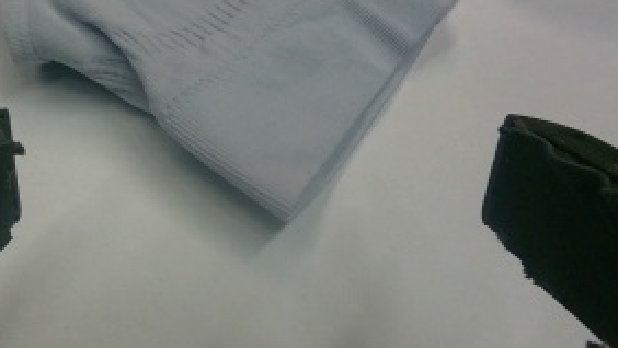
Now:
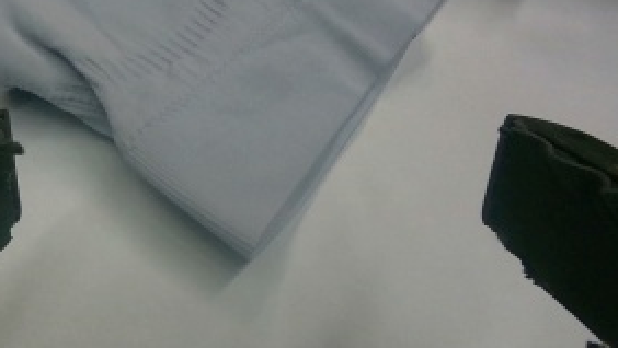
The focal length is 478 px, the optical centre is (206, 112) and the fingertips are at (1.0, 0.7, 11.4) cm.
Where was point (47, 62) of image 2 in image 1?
[83, 36]
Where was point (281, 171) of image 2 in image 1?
[313, 142]
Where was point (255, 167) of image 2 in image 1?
[288, 137]
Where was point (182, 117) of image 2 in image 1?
[217, 88]
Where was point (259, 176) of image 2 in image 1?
[293, 145]
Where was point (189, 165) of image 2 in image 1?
[225, 132]
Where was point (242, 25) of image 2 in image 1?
[271, 5]
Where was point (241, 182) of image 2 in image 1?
[275, 150]
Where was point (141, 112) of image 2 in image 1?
[176, 82]
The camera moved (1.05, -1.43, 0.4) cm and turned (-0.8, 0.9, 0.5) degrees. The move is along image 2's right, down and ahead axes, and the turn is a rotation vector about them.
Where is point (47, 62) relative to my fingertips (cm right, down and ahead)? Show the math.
Same point in image 1: (83, 36)
Lens distortion: small
Without the rotation = (83, 36) rotated by (0.8, -0.9, -0.5) degrees = (74, 30)
Parallax in y = 30 - 62 = -32 px
Pixels from centre = 30 - 112 = -82 px
Depth = (focal length × move down - pixels from centre × move ahead) / parallax = (478 × (-1.43) - (-82) × 0.4) / (-32) = (-683.54 - (-32.8)) / (-32) = -650.74 / (-32) = 20.3 cm
Right of the camera = (x - centre x) × depth / focal length = (47 - 206) × 20.3 / 478 = -6.8 cm
Down from the camera = (y - centre y) × depth / focal length = (62 - 112) × 20.3 / 478 = -2.1 cm
From the fingertips = (right, down, depth) - fingertips = (-6.8, -2.1, 20.3) - (1.0, 0.7, 11.4) = (-7.8, -2.8, 8.9) cm
Between the fingers? no
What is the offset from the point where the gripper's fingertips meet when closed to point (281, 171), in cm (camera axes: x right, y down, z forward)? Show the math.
Same point in image 1: (313, 142)
Lens distortion: small
Without the rotation = (313, 142) rotated by (0.8, -0.9, -0.5) degrees = (305, 134)
Parallax in y = 134 - 171 = -37 px
Pixels from centre = 134 - 112 = 22 px
Depth = (focal length × move down - pixels from centre × move ahead) / parallax = (478 × (-1.43) - 22 × 0.4) / (-37) = (-683.54 - 8.8) / (-37) = -692.34 / (-37) = 18.7 cm
Right of the camera = (x - centre x) × depth / focal length = (281 - 206) × 18.7 / 478 = 2.9 cm
Down from the camera = (y - centre y) × depth / focal length = (171 - 112) × 18.7 / 478 = 2.3 cm
From the fingertips = (right, down, depth) - fingertips = (2.9, 2.3, 18.7) - (1.0, 0.7, 11.4) = (1.9, 1.6, 7.3) cm
Between the fingers? no
